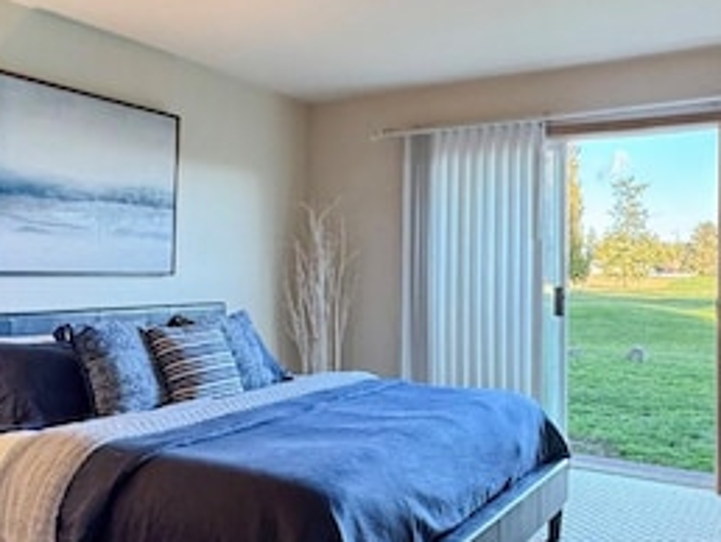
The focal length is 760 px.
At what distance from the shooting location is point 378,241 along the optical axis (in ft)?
17.5

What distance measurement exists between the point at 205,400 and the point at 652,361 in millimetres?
3566

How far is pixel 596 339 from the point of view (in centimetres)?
557

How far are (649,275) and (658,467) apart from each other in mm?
1212

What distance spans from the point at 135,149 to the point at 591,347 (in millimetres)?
3442

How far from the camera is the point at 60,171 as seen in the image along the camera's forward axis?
144 inches

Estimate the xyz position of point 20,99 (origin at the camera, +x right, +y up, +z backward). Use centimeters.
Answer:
(-160, 80, -345)

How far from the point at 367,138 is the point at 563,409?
7.24ft

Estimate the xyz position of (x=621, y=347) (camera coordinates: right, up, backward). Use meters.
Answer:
(1.81, -0.54, -5.58)

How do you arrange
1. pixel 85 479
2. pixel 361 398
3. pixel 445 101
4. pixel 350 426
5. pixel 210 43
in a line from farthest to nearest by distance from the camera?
1. pixel 445 101
2. pixel 210 43
3. pixel 361 398
4. pixel 350 426
5. pixel 85 479

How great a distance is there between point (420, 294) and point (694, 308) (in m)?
1.74

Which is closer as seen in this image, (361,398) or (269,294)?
(361,398)

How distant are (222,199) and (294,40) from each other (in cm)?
119

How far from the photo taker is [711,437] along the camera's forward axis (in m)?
5.29

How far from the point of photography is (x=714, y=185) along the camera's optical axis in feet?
14.7

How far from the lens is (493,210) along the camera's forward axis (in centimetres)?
487

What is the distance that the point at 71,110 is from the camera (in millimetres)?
3698

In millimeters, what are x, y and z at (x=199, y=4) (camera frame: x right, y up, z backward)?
(-763, 1242, -3514)

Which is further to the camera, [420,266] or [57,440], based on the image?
[420,266]

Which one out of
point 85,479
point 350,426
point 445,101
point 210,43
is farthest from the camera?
point 445,101

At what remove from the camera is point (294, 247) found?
5.44 metres

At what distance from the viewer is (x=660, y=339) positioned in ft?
17.9

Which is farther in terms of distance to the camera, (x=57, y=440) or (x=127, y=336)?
(x=127, y=336)
